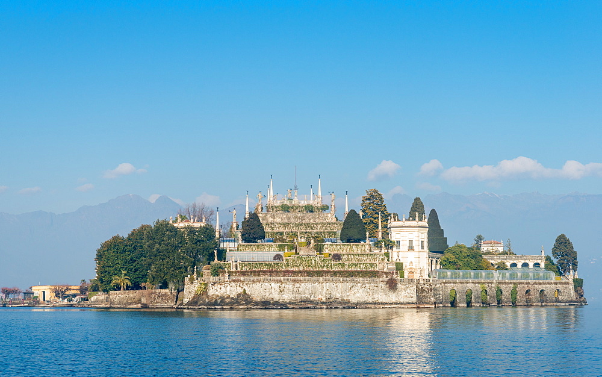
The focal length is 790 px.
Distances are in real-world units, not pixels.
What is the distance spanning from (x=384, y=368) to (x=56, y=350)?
33.0 meters

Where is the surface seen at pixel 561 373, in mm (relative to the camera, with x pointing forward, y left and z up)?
(63812, -20902, -14813)

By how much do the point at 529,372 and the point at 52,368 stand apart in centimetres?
3922

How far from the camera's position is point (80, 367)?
67125mm

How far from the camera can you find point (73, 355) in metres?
73.9

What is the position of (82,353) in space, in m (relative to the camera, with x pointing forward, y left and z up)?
(75.00, 20.59, -15.59)

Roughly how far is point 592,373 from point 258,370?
26.8 meters

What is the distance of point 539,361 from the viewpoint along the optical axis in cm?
6906

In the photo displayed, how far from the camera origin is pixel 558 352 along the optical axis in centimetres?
7525

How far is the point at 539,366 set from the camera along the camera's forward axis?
6656cm

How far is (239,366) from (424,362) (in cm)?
1587

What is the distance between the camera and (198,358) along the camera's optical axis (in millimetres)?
70812

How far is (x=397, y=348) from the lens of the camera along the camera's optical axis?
76688 mm

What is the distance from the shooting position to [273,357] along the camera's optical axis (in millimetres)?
70250

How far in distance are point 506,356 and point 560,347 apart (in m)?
9.14

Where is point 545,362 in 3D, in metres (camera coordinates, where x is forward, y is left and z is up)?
(68.44, -21.02, -15.00)

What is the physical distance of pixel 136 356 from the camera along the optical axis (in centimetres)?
7294

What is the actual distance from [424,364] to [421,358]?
144 inches

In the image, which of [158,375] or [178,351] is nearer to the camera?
[158,375]

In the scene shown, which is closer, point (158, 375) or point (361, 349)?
point (158, 375)
